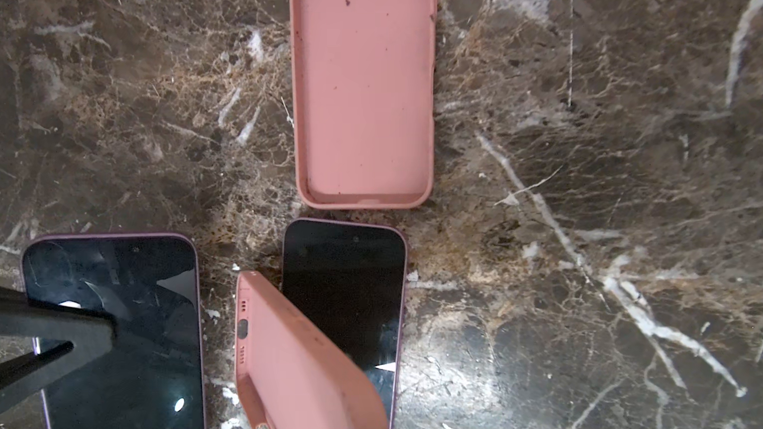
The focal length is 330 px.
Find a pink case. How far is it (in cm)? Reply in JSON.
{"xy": [363, 9], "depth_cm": 17.1}
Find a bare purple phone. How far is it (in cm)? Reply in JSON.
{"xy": [124, 414], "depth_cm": 18.4}
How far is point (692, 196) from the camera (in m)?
0.154
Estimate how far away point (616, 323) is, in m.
0.168
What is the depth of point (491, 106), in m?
0.167
